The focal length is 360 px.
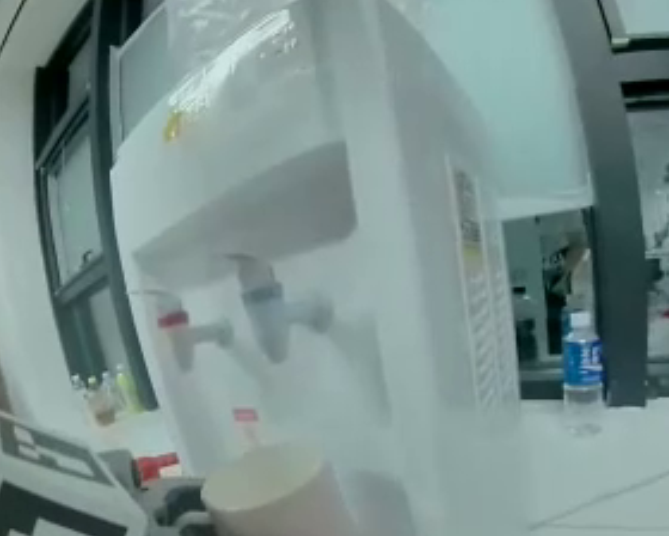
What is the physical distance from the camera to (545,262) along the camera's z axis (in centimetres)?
78.7

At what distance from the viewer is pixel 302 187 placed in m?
0.229

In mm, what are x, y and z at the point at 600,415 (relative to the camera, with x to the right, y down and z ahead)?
(422, 209, 439)

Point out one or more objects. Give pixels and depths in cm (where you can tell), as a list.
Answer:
- cup (266, 494)
- dispenser (316, 238): 24.1 cm

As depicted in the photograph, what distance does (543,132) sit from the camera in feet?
2.215

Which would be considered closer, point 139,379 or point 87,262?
point 139,379

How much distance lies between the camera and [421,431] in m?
0.173

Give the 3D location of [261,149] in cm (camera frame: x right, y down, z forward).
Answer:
(-4.3, -7.0, 22.2)

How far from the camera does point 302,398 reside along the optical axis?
10.23 inches

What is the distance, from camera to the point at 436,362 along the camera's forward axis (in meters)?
0.183

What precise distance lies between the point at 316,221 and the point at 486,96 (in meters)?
0.685

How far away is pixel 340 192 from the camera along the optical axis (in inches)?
8.77

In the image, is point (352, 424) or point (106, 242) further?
point (106, 242)

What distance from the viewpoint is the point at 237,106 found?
0.763ft

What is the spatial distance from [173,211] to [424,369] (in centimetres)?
21.6

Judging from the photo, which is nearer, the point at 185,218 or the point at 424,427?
the point at 424,427

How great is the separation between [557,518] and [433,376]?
32.3 centimetres

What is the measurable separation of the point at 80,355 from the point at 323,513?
2324 millimetres
